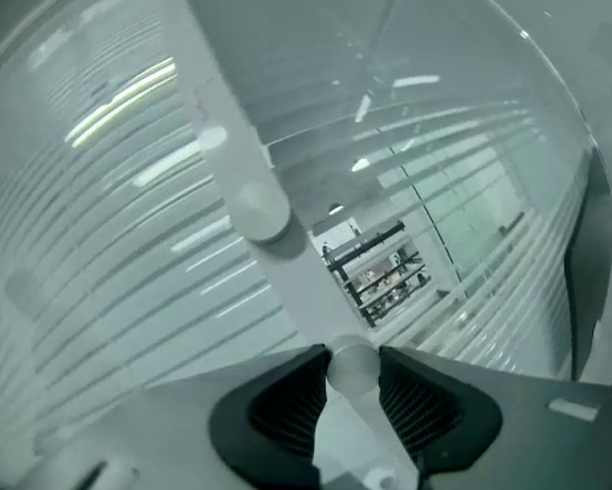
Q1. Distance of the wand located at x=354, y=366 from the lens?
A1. 94 mm

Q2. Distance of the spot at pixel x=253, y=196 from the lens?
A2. 100 mm

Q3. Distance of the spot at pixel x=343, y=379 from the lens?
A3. 95 mm

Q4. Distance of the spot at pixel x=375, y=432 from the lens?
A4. 108 mm

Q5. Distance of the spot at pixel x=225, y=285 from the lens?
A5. 141 mm

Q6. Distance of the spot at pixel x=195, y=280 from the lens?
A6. 139 mm

